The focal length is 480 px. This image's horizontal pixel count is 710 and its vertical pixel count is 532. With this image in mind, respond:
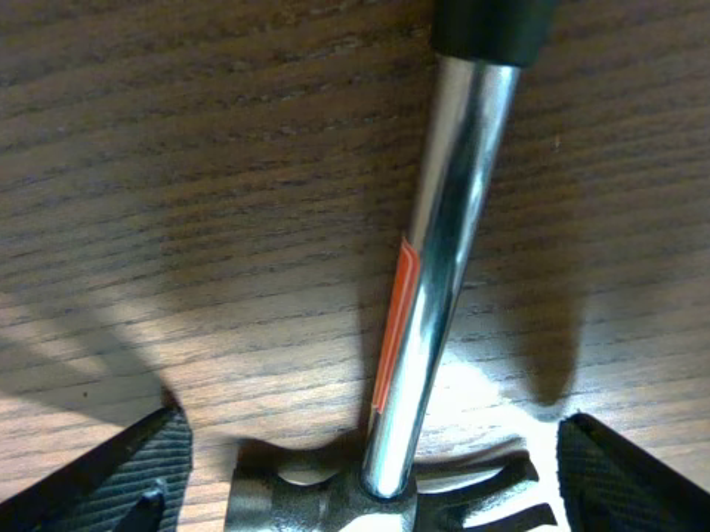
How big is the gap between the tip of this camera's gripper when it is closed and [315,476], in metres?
0.022

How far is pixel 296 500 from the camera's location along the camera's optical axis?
10.0 cm

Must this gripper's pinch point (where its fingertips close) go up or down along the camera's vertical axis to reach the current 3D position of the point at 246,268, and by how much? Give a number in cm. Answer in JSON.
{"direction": "up", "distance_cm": 3.3}

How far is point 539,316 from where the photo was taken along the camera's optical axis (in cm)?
8.5

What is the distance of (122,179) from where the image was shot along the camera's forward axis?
0.070 meters

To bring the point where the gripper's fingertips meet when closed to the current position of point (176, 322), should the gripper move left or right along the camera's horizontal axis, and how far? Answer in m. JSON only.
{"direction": "left", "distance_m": 0.034}

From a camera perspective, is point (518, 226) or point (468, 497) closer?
point (518, 226)

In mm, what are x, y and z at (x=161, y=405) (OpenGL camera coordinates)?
(-38, -27, -95)

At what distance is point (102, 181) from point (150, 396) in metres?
0.044

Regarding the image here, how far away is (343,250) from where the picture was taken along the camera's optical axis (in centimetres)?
7.7

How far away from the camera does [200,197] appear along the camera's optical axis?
71 mm

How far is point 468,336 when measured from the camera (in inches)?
3.42

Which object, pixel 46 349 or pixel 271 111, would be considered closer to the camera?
pixel 271 111

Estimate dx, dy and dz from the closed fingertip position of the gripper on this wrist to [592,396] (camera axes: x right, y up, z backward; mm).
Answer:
(45, 7, -1)

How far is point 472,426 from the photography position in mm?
100

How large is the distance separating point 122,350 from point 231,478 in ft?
0.134

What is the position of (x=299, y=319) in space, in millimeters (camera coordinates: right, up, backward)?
(-10, -9, -84)

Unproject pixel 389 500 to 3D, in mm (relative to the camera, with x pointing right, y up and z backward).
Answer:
(7, -47, -95)

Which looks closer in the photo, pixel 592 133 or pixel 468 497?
pixel 592 133

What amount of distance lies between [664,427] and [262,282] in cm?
9.2

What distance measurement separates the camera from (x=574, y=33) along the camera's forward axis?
0.060 metres

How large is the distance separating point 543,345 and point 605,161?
36mm

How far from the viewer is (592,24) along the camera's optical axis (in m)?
0.059

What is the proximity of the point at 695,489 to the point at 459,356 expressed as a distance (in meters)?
0.040

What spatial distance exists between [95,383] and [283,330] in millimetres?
38
